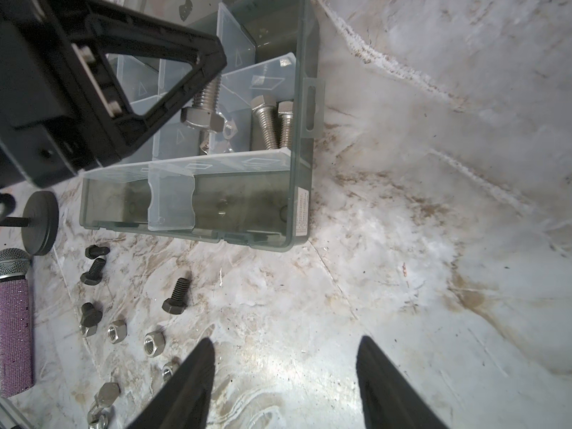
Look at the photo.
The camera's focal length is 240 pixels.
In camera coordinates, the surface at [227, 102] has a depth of 21.4 centimetres.
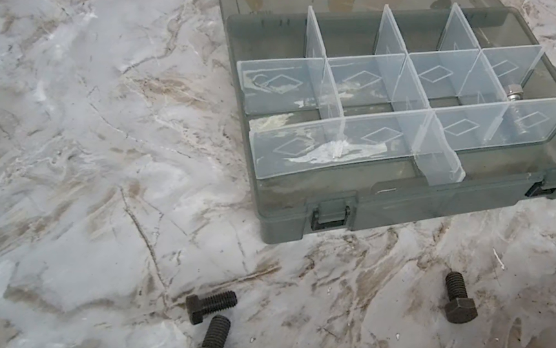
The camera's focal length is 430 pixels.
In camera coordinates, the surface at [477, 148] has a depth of 39.2 centimetres.
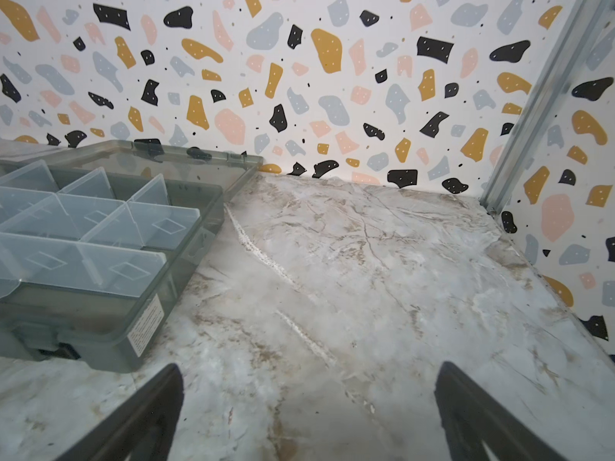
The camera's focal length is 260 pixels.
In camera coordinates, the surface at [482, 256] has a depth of 32.7 centimetres.
